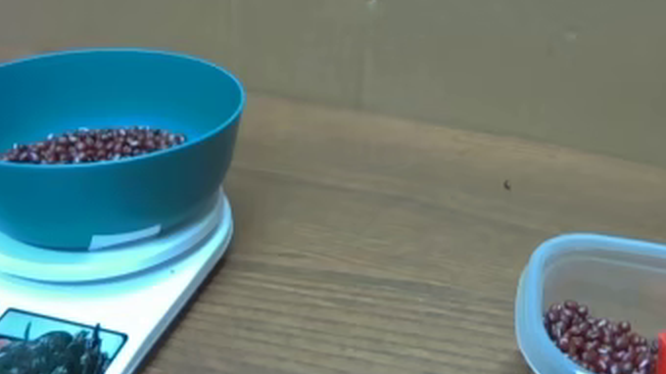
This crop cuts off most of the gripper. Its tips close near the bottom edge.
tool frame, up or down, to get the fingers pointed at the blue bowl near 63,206 It's down in the gripper's frame.
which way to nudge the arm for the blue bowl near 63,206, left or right Pretty sure it's left.
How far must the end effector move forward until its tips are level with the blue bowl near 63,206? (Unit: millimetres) 191 mm more.
